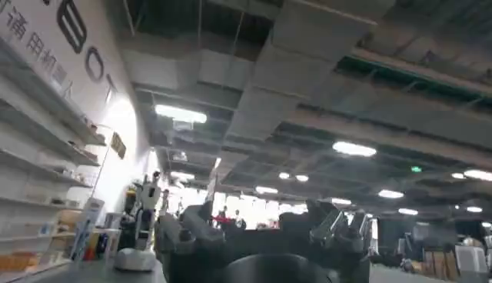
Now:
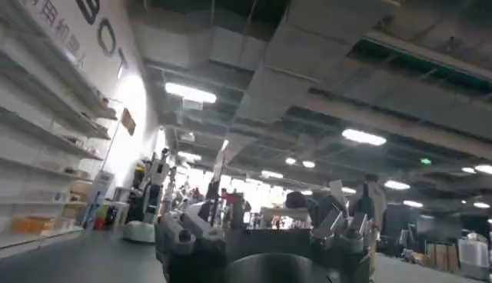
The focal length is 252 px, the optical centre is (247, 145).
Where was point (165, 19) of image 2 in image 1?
[153, 44]
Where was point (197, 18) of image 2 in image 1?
[184, 42]
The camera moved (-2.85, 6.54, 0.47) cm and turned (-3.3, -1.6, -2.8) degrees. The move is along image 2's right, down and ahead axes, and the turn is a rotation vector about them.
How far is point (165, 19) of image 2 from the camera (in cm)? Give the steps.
In image 1: (153, 44)
Lens distortion: small
Corrected for the turn = (153, 44) rotated by (3.3, 1.6, 2.8) degrees = (164, 23)
Shift in y = 23 - 19 = 4 px, too small to triangulate
Estimated depth ≈ 381.3 cm
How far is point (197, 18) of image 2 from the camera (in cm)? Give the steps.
In image 1: (184, 42)
Lens distortion: small
Corrected for the turn = (184, 42) rotated by (3.3, 1.6, 2.8) degrees = (195, 22)
Shift in y = 22 - 18 = 4 px, too small to triangulate
Estimated depth ≈ 384.3 cm
